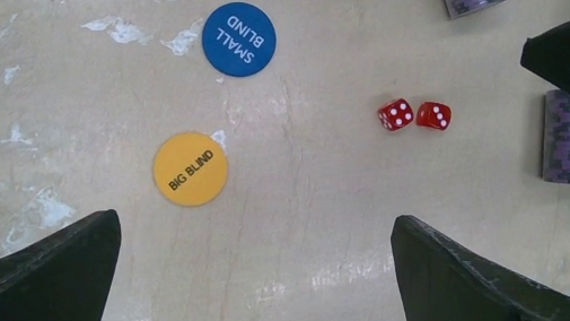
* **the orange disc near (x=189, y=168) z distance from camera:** 31.8 centimeters
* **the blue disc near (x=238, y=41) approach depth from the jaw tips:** 18.3 centimeters
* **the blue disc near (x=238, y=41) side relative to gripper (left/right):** left
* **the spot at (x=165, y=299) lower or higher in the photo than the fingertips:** lower
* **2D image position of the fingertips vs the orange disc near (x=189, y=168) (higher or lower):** lower
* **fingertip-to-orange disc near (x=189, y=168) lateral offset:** 5.2 centimeters to the left
